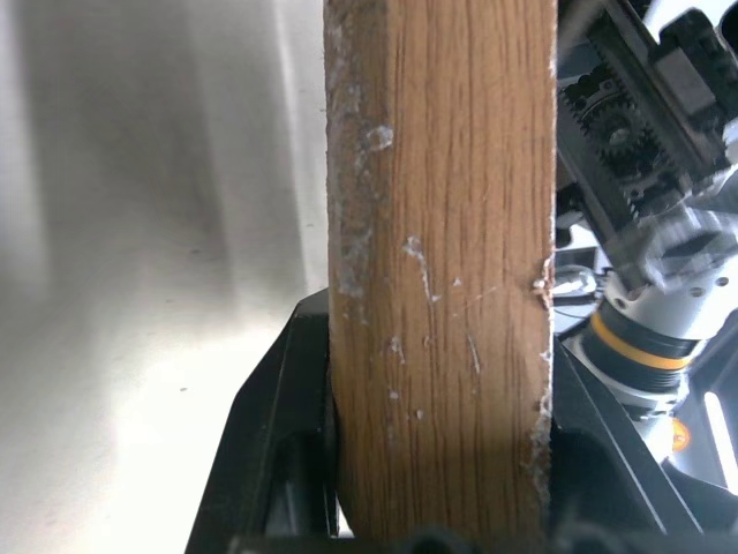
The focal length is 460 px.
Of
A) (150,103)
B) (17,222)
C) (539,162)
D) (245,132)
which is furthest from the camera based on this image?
(245,132)

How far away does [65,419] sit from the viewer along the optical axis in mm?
100

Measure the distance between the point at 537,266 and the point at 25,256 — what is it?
0.102m

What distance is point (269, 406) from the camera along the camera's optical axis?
0.207 ft

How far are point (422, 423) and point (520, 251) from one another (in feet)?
0.079

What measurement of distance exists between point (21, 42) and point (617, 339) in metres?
0.272

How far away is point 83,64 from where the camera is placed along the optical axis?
113 millimetres

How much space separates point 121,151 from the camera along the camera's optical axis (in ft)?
0.397

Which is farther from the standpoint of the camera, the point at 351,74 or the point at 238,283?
the point at 238,283

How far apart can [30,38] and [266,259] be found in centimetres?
9.9

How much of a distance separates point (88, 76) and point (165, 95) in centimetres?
2.7

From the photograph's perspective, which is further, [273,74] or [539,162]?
[273,74]

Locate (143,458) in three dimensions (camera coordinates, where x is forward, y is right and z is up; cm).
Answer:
(11.8, -5.9, -4.8)

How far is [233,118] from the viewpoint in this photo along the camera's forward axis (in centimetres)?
17.0

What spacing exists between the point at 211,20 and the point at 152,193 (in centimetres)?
7.7

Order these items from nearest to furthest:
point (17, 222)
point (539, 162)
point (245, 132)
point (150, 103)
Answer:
point (539, 162) < point (17, 222) < point (150, 103) < point (245, 132)

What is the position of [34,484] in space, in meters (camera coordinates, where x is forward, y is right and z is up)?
(0.093, -0.070, -0.043)

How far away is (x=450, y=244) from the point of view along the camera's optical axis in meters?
0.054

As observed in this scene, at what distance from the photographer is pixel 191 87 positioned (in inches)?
5.92

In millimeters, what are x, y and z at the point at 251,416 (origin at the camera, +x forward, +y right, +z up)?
(62, -16, -19)

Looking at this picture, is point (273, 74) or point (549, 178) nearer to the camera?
point (549, 178)

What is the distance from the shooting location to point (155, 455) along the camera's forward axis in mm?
122

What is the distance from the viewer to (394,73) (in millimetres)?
54
